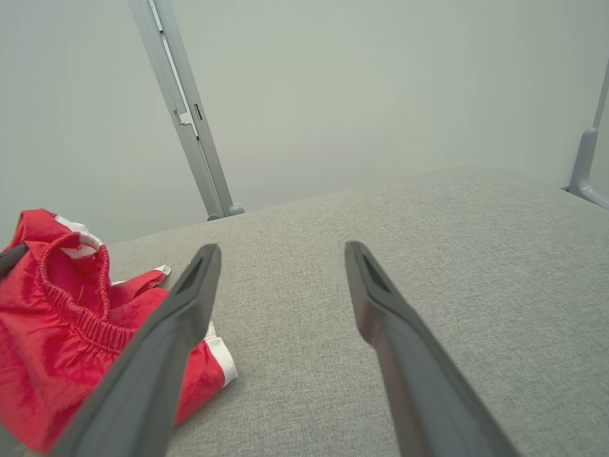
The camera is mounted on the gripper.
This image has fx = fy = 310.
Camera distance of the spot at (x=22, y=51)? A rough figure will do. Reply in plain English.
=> I'd estimate 557 mm.
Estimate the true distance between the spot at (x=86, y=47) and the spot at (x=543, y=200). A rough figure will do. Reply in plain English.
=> Around 813 mm.
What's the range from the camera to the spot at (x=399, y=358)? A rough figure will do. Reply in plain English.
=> I'd say 73 mm.
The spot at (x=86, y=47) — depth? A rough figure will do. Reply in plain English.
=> Estimated at 579 mm.
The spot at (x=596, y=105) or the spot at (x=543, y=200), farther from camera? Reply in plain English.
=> That's the spot at (x=596, y=105).
